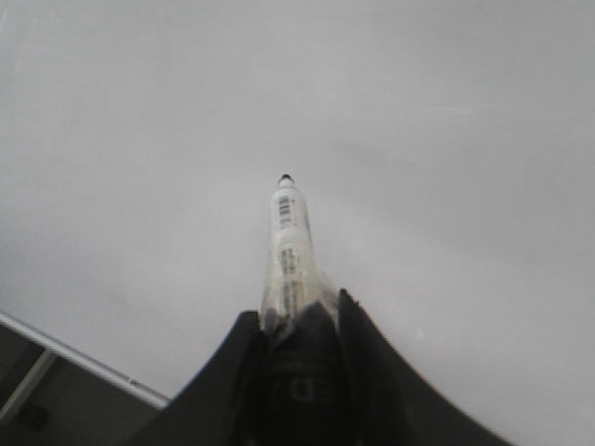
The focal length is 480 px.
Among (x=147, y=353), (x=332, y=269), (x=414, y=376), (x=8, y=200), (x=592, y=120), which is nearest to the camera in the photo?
(x=414, y=376)

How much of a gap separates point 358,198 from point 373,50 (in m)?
0.093

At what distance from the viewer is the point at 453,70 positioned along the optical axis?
27.9cm

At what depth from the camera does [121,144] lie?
369 millimetres

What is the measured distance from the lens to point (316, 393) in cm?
9.1

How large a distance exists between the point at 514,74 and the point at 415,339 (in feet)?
0.524

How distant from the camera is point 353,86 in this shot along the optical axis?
0.990 feet

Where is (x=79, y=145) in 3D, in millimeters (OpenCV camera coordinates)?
(-172, -61, 382)

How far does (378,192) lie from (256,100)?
0.111 metres

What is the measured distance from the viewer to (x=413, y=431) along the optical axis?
67 mm

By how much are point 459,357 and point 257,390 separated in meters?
0.224

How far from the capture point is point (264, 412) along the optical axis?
0.073 metres

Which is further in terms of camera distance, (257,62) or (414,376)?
(257,62)

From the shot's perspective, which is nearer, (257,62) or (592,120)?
(592,120)

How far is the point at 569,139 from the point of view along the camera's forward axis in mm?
253

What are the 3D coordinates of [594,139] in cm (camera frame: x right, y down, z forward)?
(15.2, -4.3, 25.0)

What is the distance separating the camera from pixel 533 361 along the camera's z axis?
0.262 meters

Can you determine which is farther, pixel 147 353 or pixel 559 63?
pixel 147 353

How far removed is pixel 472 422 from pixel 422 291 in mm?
212

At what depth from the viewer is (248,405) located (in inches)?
2.96

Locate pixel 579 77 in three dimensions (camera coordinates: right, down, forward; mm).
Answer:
(149, -76, 256)

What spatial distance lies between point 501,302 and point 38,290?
338 millimetres

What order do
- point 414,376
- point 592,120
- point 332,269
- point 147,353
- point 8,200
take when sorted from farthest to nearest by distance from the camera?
1. point 8,200
2. point 147,353
3. point 332,269
4. point 592,120
5. point 414,376
